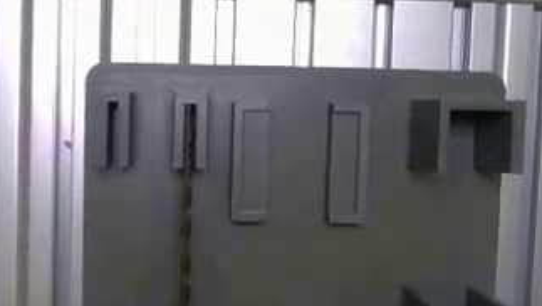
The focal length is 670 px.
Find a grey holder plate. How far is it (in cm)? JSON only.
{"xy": [348, 184], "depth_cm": 32.2}
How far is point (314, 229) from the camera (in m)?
0.33
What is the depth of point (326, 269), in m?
0.33
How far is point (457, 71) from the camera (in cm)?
32.6
